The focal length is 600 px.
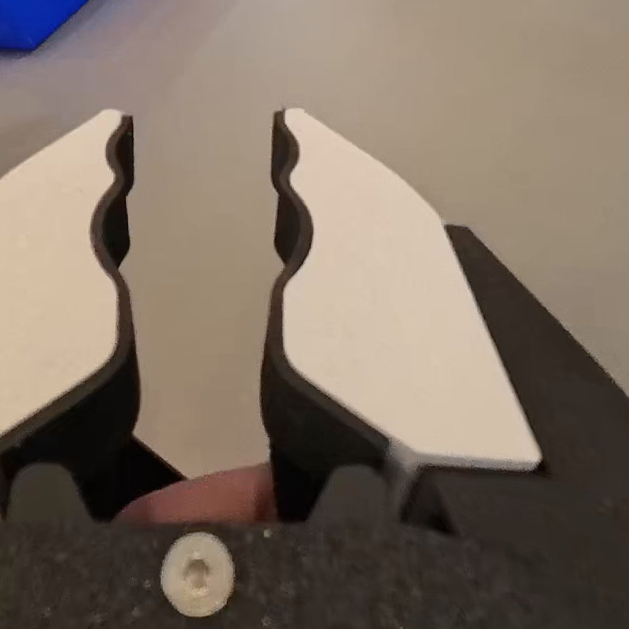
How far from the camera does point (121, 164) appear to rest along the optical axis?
0.11 meters

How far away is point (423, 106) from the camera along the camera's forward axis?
0.23 m

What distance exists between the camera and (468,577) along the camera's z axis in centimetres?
5.9

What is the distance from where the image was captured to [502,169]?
0.20 metres

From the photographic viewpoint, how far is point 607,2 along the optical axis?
22.7 centimetres

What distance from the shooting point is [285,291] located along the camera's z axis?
0.275 ft

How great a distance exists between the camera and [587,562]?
0.07 m
